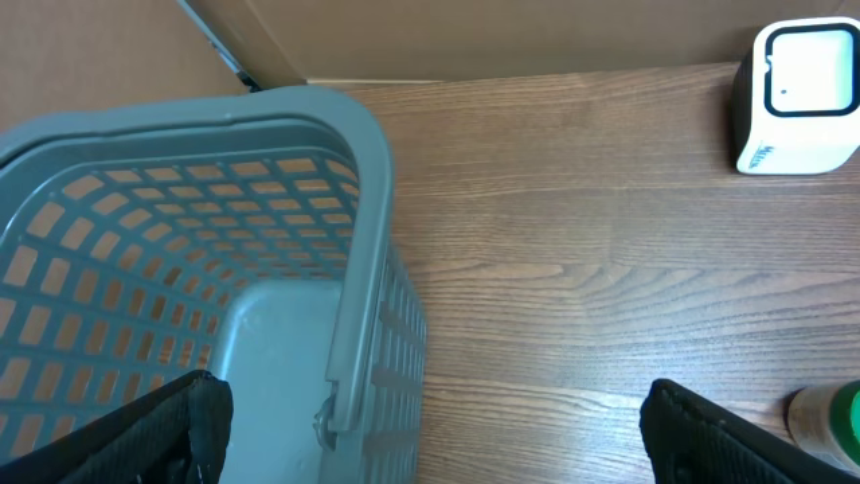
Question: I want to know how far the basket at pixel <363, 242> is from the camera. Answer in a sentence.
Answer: Looking through the camera, the basket at pixel <363, 242> is about 19.6 centimetres away.

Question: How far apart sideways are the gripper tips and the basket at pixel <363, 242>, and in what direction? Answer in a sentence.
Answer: Relative to the jaws, the side-to-side position of the basket at pixel <363, 242> is 3.0 centimetres left.

